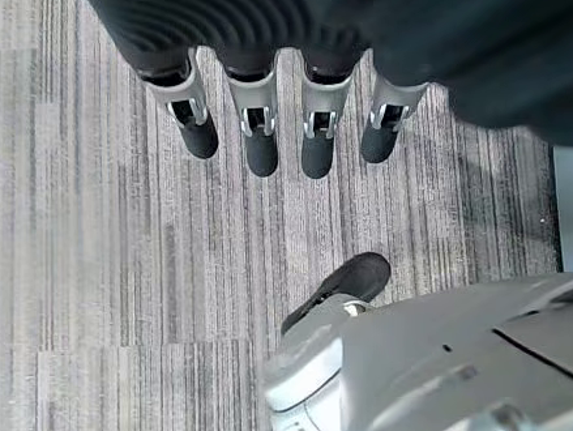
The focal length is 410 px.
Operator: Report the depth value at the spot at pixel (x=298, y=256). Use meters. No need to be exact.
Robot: 0.57m
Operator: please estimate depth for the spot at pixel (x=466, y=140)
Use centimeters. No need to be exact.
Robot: 58cm
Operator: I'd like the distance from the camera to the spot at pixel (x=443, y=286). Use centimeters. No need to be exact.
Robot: 56cm
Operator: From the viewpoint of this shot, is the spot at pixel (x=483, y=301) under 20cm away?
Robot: Yep
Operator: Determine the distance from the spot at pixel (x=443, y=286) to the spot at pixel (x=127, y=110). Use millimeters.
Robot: 510mm
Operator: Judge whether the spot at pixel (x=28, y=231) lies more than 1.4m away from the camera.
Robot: Nope
